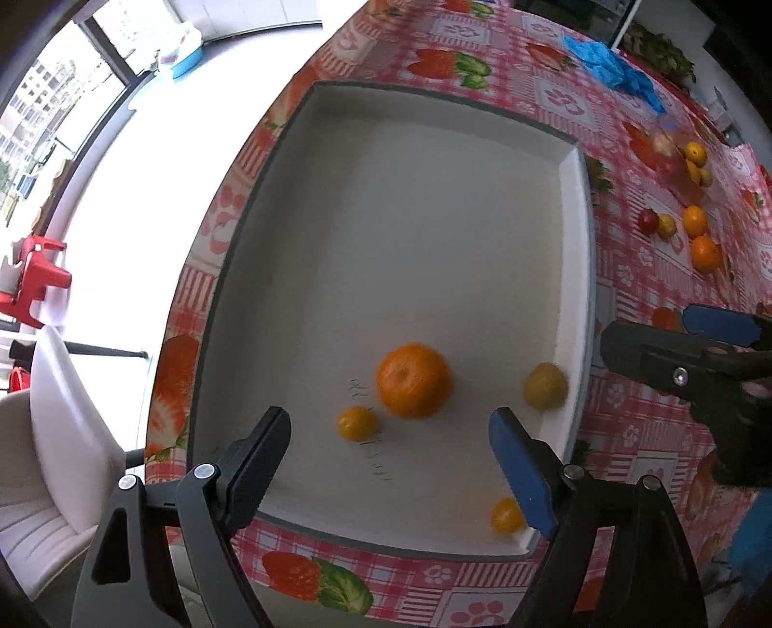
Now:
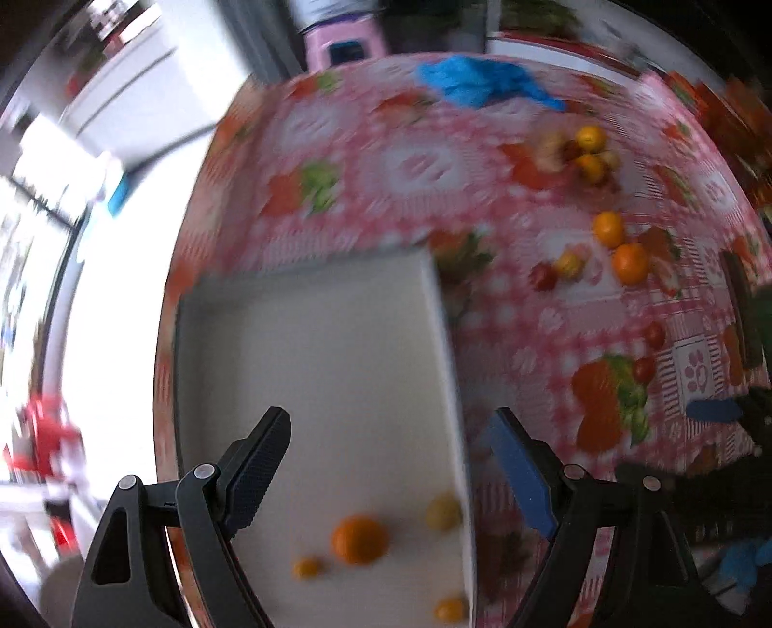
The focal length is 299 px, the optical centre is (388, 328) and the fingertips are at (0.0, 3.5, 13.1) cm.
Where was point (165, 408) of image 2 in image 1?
[240, 188]
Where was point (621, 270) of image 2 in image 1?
[697, 254]
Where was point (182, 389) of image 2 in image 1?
[272, 170]
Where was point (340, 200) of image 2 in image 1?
[491, 88]
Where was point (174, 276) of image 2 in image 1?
[305, 74]
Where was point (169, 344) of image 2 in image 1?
[278, 124]
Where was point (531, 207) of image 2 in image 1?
[641, 174]
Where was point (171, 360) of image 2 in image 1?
[274, 140]
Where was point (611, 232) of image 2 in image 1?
[697, 221]
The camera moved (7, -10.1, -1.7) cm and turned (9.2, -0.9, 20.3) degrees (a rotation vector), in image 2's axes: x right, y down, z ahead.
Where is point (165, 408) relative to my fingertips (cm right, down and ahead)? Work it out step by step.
Match in image 1: (240, 188)
Lens distortion: too large to triangulate
Depth by eye ≈ 20.9 cm
Right of the camera ≈ -20.3 cm
Down from the camera ≈ 7.2 cm
Offset = (right, down, depth) - fingertips = (-20.3, 7.2, 20.9) - (0.0, 3.5, 13.1) = (-20.3, 3.7, 7.8) cm
Between the fingers? no
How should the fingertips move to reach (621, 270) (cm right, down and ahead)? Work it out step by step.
Match in image 1: (697, 254)
Lens distortion: too large to triangulate
Depth by eye ≈ 19.8 cm
Right of the camera ≈ 20.2 cm
Down from the camera ≈ -5.1 cm
Offset = (right, down, depth) - fingertips = (20.2, -5.1, 19.8) - (0.0, 3.5, 13.1) = (20.2, -8.6, 6.7) cm
Between the fingers? no
